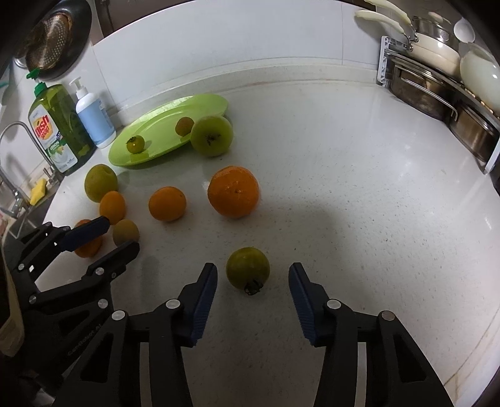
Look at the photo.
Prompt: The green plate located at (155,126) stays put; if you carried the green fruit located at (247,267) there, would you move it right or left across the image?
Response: left

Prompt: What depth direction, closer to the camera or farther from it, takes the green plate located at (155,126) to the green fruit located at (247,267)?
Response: closer

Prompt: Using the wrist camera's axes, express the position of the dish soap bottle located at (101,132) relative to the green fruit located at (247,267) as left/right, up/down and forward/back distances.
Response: left: 321 mm, up: 210 mm, forward: 177 mm

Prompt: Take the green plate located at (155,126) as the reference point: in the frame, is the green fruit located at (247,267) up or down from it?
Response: down

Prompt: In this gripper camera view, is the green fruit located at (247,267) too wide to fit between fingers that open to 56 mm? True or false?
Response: false

